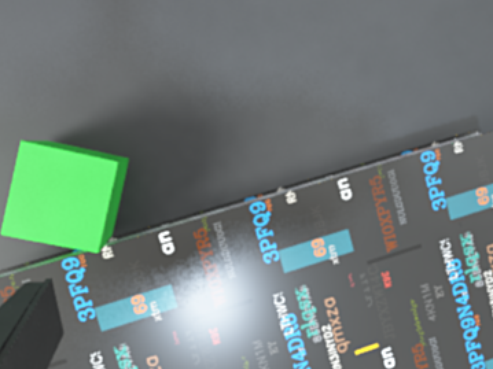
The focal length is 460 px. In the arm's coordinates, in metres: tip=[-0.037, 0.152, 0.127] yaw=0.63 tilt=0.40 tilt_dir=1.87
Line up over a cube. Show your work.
Cube: at (65, 195)
Where the gripper would land: (242, 237)
Error right in the picture ~ -0.062 m
Error up in the picture ~ 0.019 m
Picture right, in the arm's axes = (cos(yaw), sin(yaw)) = (cos(0.63), sin(0.63)) = (0.808, 0.589)
Picture up, in the arm's axes = (-sin(yaw), cos(yaw)) = (-0.589, 0.808)
Move = error right * picture right + error up * picture up = -0.062 * (0.808, 0.589) + 0.019 * (-0.589, 0.808) = (-0.061, -0.021) m
Goal = tip + move = (-0.037, 0.152) + (-0.061, -0.021) = (-0.098, 0.131) m
Length of the move = sqrt((-0.061)**2 + (-0.021)**2) = 0.065 m
Already lined up (within 0.02 m)? 0.065 >= 0.02, so no
